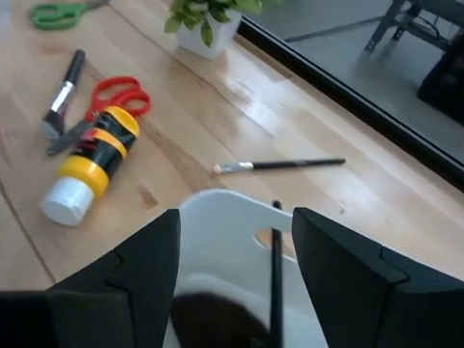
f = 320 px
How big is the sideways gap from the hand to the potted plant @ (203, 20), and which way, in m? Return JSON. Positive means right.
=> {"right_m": -0.023}
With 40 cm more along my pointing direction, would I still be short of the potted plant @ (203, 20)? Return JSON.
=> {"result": false}
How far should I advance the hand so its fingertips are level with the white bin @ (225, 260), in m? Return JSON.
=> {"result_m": 0.063}
